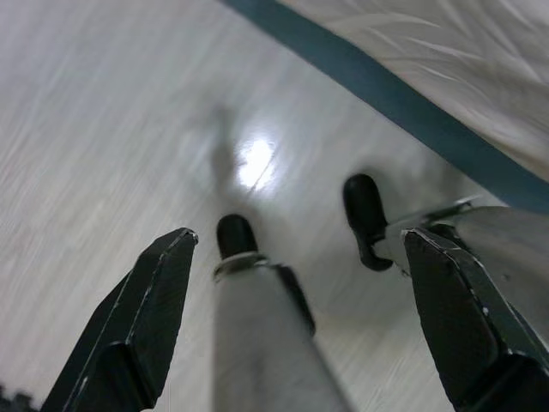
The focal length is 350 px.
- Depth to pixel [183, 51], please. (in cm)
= 61.4
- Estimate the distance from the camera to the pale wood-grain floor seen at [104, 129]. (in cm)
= 61.9
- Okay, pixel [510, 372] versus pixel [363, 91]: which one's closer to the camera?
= pixel [510, 372]
